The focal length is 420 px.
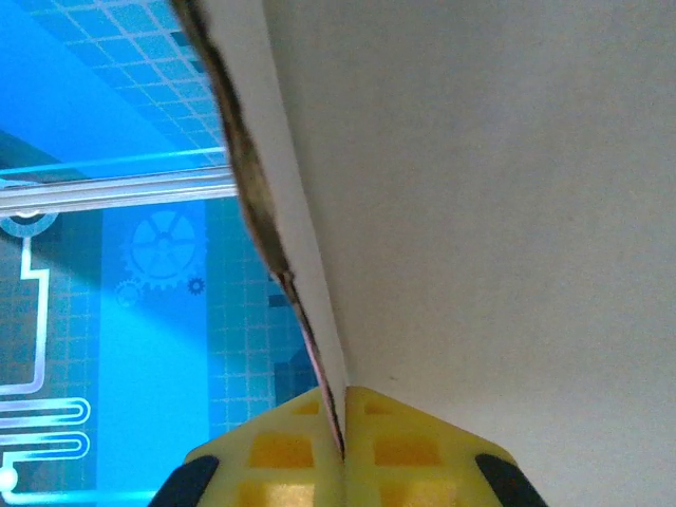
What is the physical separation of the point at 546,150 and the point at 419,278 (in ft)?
0.161

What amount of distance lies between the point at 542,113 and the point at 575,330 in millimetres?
68

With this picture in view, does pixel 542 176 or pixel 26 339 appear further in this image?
pixel 26 339

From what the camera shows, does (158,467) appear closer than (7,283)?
Yes

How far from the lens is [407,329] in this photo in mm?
127

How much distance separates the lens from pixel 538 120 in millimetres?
108

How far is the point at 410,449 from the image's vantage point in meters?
0.071

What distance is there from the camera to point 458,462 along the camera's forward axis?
0.062m

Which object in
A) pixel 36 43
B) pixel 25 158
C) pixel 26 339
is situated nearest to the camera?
pixel 36 43

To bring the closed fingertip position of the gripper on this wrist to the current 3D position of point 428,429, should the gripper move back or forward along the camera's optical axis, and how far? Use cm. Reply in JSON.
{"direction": "back", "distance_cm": 2.1}

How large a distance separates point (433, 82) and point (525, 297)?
0.225ft

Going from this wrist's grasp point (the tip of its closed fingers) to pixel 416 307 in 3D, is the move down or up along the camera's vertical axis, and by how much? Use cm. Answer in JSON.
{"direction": "up", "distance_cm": 1.9}

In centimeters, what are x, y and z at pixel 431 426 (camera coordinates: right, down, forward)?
(1.6, 3.0, 7.2)

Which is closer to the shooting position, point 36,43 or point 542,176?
point 542,176

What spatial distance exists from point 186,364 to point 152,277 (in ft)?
0.527

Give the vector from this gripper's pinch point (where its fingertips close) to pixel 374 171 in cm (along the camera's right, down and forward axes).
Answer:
(0.8, -5.8, 1.8)

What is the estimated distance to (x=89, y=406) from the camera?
678mm

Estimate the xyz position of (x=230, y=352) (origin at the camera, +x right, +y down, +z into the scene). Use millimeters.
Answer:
(-177, 154, 672)

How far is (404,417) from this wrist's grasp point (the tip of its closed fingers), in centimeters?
2.1

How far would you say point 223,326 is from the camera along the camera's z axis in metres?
0.680

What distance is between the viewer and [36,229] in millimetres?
735

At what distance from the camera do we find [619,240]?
0.391 feet

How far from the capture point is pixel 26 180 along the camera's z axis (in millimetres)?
693

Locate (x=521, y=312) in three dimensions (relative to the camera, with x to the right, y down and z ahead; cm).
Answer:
(5.6, 1.7, 12.7)

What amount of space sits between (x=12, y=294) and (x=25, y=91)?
0.428 meters

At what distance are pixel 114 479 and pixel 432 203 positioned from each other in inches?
29.98

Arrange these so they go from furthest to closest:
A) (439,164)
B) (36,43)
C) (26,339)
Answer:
(26,339) → (36,43) → (439,164)
